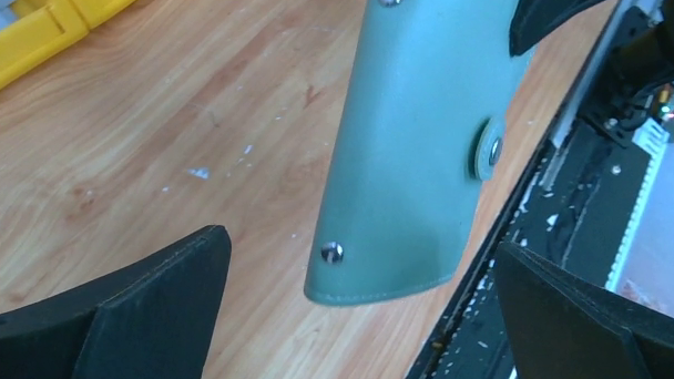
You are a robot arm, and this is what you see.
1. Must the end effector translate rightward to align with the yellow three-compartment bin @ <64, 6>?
no
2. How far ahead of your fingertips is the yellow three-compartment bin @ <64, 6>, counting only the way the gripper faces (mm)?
213 mm
